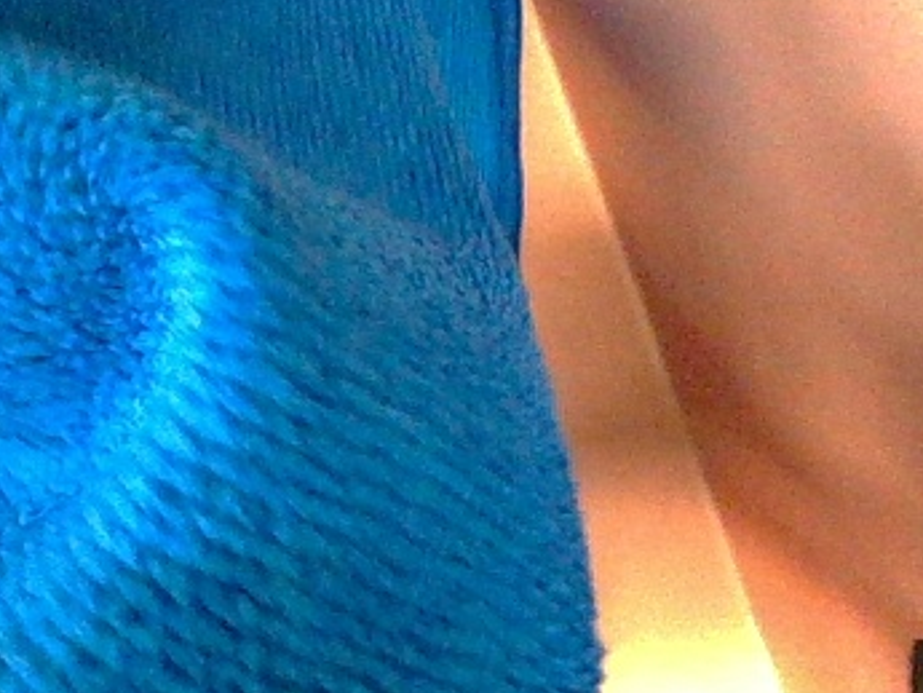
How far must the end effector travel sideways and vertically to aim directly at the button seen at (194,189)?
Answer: There isn't a button in this view.
